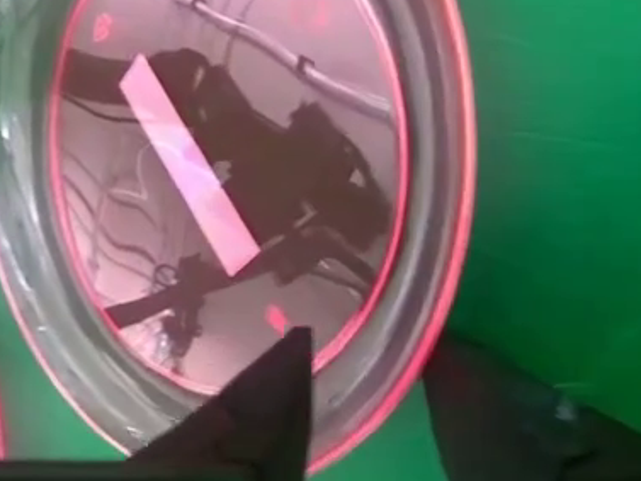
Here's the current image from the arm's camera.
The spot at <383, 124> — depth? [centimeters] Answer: Approx. 10.7 cm
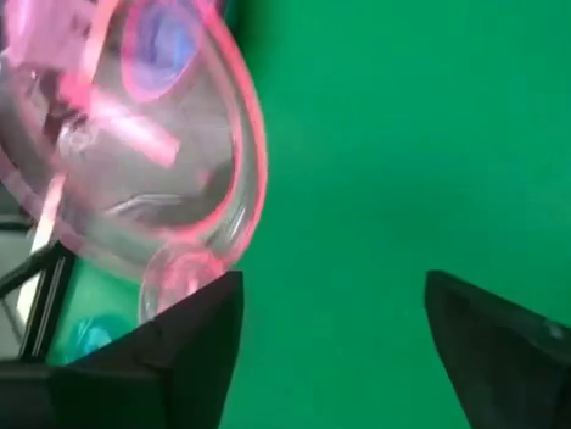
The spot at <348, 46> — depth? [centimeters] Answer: Approx. 33.7 cm
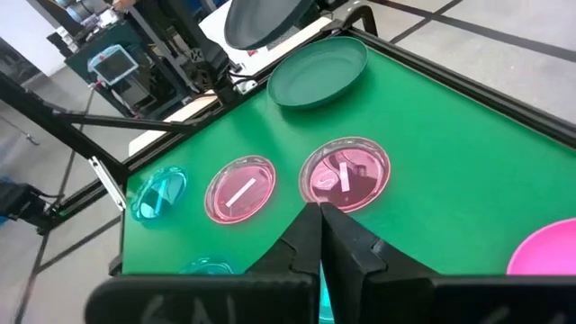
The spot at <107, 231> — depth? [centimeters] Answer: Approx. 216.6 cm
